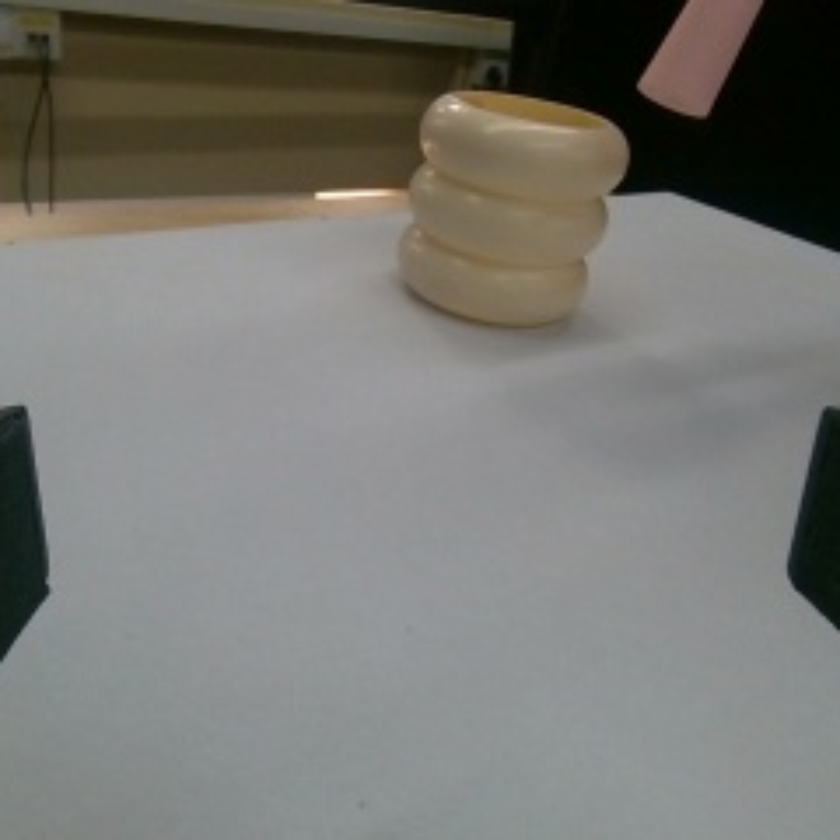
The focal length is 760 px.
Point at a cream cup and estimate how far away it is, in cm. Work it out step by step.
Position in the image: (533, 148)
Endpoints: (421, 127), (623, 167)
Span in pixels = √((623 − 421)² + (167 − 127)²) = 206 px
Real span ≈ 9.9 cm
Depth = focal length × real span ÷ span in pixels = 760 × 9.9 ÷ 206 = 36.5 cm
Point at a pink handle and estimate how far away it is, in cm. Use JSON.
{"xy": [694, 61], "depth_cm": 30.3}
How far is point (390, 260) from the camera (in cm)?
46.0
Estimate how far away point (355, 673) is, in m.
0.194
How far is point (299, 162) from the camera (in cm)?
171.5
